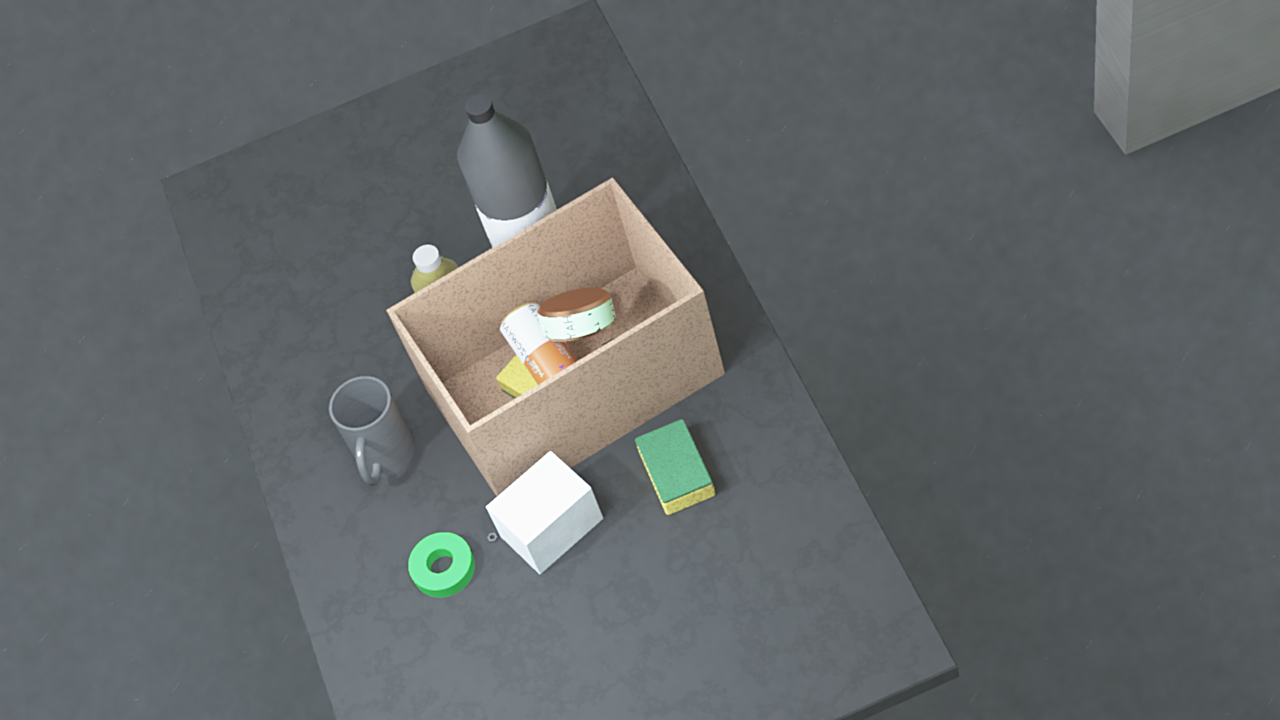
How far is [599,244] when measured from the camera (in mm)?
2321

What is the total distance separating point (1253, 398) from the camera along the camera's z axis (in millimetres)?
2910

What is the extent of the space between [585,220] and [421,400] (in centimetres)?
29.6

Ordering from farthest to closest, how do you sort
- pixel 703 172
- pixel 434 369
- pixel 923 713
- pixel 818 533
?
pixel 703 172 > pixel 923 713 > pixel 434 369 > pixel 818 533

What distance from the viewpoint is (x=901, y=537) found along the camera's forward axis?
9.473 feet

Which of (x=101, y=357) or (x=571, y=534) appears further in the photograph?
(x=101, y=357)

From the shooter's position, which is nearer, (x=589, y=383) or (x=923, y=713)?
(x=589, y=383)

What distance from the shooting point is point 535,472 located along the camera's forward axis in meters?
2.17

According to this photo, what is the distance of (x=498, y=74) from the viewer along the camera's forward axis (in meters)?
2.61

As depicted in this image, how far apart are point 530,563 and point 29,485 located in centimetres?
135.3

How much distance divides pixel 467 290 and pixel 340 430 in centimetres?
21.5

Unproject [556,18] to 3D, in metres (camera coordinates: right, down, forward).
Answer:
(-0.112, -0.460, 2.644)

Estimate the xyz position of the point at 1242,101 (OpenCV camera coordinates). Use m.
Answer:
(0.980, -0.421, 3.193)

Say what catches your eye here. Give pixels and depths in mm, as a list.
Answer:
- box (545, 512): 2145 mm
- can (576, 314): 2177 mm

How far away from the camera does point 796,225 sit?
322.9cm

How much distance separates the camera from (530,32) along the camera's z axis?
2.64 metres

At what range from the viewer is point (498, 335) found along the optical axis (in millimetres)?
2341

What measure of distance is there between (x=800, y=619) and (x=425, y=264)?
0.60 metres
